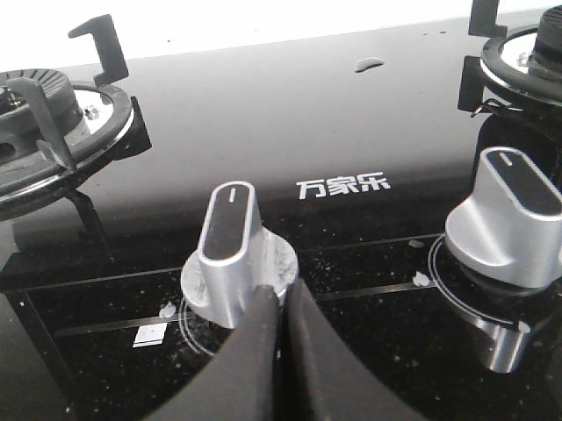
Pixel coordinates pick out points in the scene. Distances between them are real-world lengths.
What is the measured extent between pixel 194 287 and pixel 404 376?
0.07 metres

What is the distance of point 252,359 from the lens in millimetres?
73

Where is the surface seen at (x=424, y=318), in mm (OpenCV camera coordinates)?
(49, 43, 150)

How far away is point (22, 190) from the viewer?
0.24 meters

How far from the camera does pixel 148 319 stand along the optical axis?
0.535 feet

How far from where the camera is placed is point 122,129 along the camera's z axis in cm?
29.7

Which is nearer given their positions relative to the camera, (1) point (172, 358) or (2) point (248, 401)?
(2) point (248, 401)

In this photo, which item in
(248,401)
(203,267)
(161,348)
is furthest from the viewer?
(161,348)

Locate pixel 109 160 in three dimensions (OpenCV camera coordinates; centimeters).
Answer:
(-10.8, -2.0, 27.2)

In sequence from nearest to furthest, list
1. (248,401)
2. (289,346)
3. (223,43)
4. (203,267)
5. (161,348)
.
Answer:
1. (248,401)
2. (289,346)
3. (203,267)
4. (161,348)
5. (223,43)

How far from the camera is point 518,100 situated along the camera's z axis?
0.28 meters

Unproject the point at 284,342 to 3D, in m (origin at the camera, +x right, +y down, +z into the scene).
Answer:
(0.001, 0.031, 0.091)

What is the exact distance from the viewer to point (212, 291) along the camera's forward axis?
134 millimetres

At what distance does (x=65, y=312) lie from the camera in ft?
0.56

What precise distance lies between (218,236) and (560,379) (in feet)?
0.36

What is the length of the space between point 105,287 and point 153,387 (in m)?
0.06

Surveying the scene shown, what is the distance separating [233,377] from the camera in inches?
2.65

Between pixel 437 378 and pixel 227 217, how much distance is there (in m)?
0.08

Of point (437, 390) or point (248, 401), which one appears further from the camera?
point (437, 390)

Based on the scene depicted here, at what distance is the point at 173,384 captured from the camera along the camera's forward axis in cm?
14.0

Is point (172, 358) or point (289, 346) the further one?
point (172, 358)

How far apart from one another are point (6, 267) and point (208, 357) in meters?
0.12

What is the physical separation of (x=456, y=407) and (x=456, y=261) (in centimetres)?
6.0
